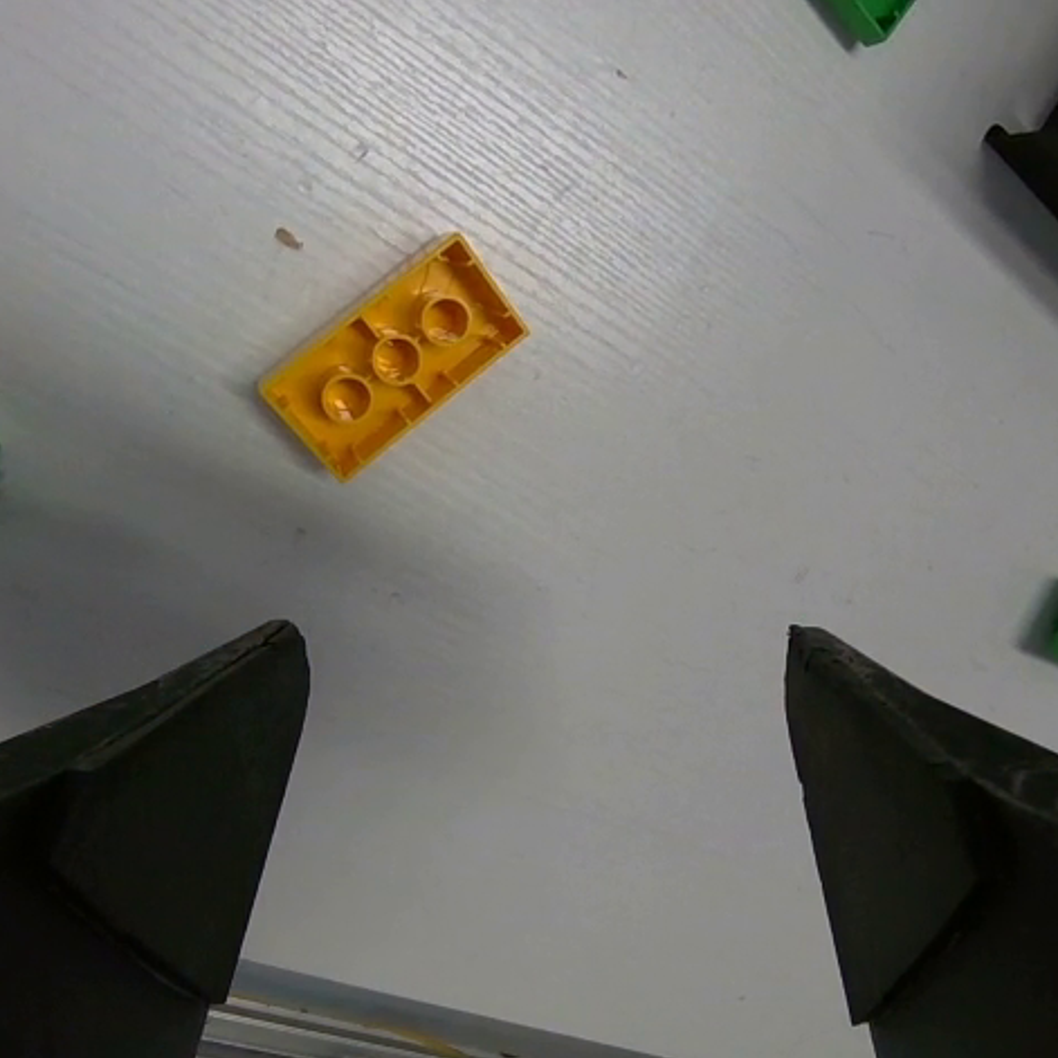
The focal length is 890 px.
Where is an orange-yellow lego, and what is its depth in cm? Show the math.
Position in the image: (378, 374)
Edge pixels: (298, 435), (495, 283)
Size in the image = sqrt((495 - 298)**2 + (435 - 283)**2) = 249 px
True size ~ 6.4 cm
Depth = focal length * true size / size in the image = 890 * 6.4 / 249 = 22.9 cm
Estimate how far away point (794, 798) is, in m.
0.349
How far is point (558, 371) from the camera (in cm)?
26.3
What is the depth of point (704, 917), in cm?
35.3
